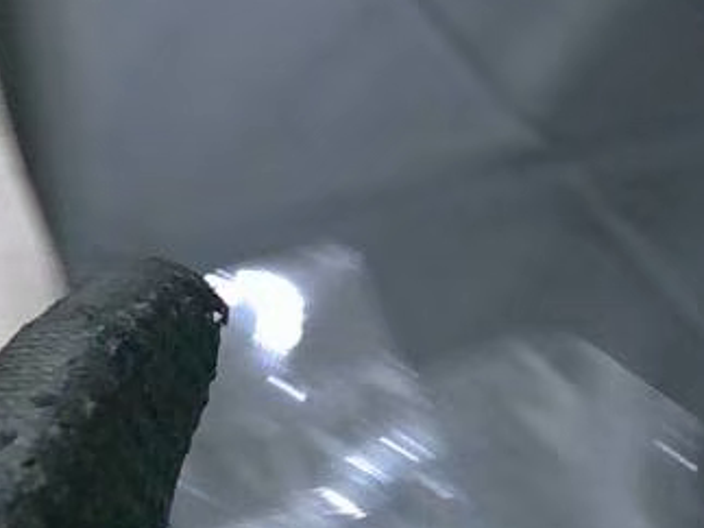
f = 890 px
Which is the more distant of the surface at <140, 70> and the surface at <646, 243>?
Answer:
the surface at <140, 70>
Which is the more distant of the surface at <574, 142> and the surface at <365, 363>?
Answer:
the surface at <574, 142>
Which is the more distant of the surface at <450, 123> and the surface at <317, 267>?
Answer:
the surface at <450, 123>
